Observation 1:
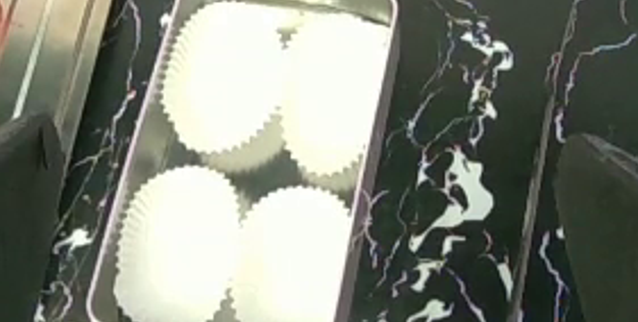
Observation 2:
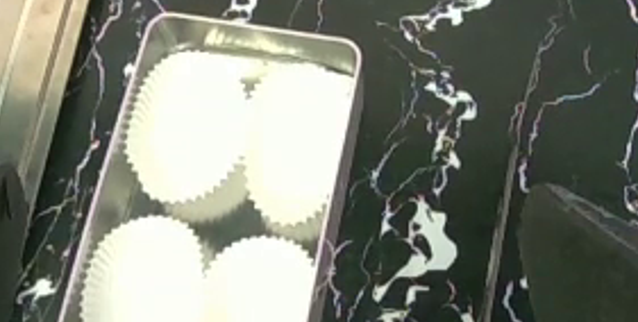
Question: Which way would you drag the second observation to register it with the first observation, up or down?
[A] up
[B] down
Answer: A

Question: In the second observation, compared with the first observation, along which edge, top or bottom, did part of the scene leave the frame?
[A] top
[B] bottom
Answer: B

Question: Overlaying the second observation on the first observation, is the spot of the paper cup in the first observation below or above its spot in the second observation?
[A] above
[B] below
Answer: A

